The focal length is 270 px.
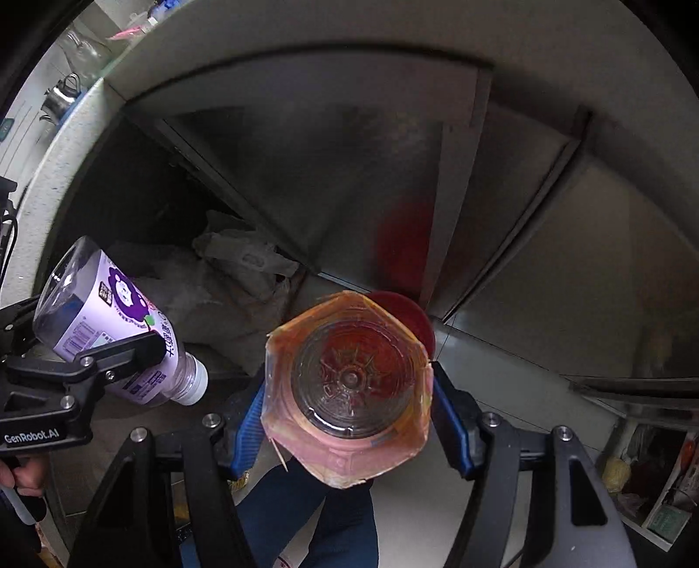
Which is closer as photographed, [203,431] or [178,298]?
[203,431]

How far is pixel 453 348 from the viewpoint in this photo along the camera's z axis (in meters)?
0.704

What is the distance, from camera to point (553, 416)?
1.946 ft

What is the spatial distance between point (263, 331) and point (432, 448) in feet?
1.924

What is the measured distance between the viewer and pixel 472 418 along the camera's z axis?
0.074m

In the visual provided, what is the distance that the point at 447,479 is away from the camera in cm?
62.5

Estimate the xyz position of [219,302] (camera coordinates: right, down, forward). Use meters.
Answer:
(-0.294, 0.010, 0.547)

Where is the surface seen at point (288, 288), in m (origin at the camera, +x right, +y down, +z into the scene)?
(-0.164, -0.026, 0.692)

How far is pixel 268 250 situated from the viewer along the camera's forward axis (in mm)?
595

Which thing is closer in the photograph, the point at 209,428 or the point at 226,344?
the point at 209,428

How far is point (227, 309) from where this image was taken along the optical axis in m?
0.576

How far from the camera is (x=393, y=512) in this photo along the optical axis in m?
0.629

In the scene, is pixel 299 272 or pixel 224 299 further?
pixel 299 272

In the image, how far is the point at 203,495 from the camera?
4.5 cm

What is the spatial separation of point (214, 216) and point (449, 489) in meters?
0.973

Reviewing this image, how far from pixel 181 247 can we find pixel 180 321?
0.158 metres

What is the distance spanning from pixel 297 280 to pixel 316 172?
0.570 metres
